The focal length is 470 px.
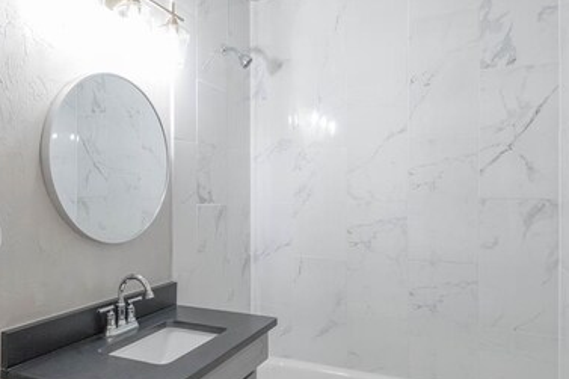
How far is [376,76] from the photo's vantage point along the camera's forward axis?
8.24 feet

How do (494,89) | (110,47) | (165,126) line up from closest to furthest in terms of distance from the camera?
(110,47)
(165,126)
(494,89)

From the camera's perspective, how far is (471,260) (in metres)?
2.35

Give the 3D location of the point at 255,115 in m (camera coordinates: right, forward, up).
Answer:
(-0.18, 2.74, 0.44)

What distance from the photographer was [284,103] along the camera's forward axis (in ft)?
8.84

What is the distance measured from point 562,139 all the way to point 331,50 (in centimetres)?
116

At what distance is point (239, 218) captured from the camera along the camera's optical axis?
2.61 meters

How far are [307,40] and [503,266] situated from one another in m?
1.52

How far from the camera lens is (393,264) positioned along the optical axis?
2.47m

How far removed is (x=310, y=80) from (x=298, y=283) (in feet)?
3.72

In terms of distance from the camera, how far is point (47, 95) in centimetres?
139

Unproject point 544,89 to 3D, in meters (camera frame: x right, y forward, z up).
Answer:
(1.14, 2.25, 0.45)

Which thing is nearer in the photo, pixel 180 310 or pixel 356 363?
pixel 180 310

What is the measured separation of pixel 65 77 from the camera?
1.46 meters

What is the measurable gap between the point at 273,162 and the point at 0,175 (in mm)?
1653

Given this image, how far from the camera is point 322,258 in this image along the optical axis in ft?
8.56

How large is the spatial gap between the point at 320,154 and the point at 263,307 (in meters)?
0.94

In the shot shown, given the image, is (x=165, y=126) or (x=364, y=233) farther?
(x=364, y=233)

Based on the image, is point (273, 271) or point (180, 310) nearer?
point (180, 310)

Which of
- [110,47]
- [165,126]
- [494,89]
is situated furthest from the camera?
[494,89]

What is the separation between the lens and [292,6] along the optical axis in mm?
2681

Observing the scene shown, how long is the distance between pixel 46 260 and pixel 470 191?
6.24 feet

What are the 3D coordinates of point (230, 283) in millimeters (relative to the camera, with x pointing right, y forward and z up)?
(-300, 2496, -503)
